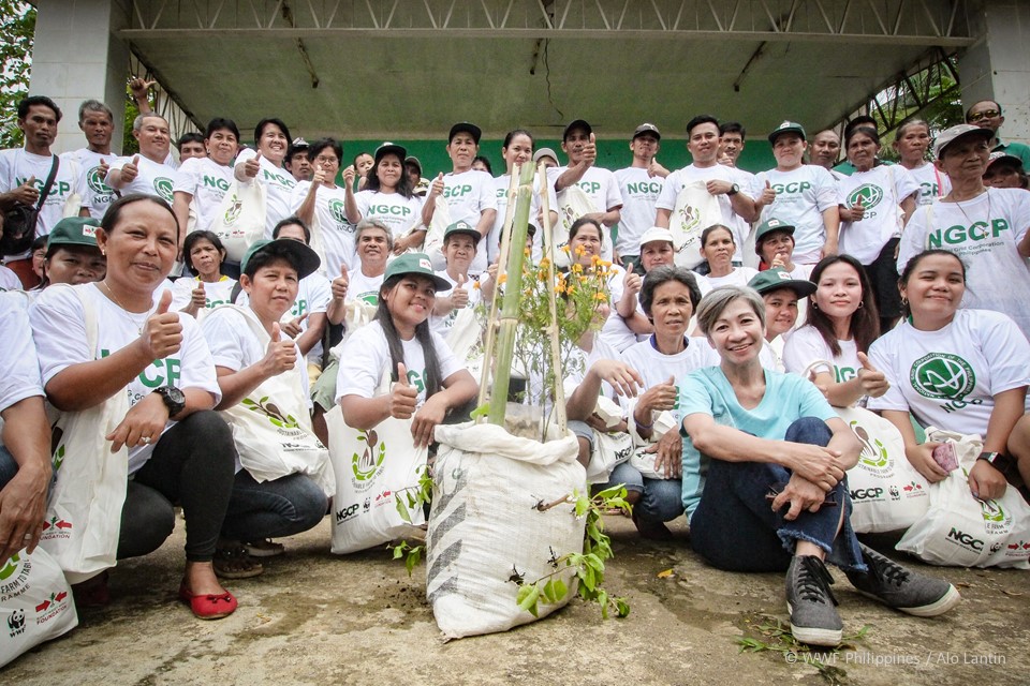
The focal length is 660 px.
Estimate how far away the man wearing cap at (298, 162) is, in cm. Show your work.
Edges: (296, 138), (300, 181)
Physical size: about 38.8 cm
Size in the image = sqrt((300 - 296)^2 + (181 - 138)^2) = 43 px
Distance = focal length * physical size / size in the image = 660 * 38.8 / 43 = 595.5 cm
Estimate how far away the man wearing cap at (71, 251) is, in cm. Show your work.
Edges: (75, 216), (75, 285)
Physical size: about 31.0 cm
Size in the image = 285 - 216 = 69 px
Distance = focal length * physical size / size in the image = 660 * 31.0 / 69 = 296.5 cm
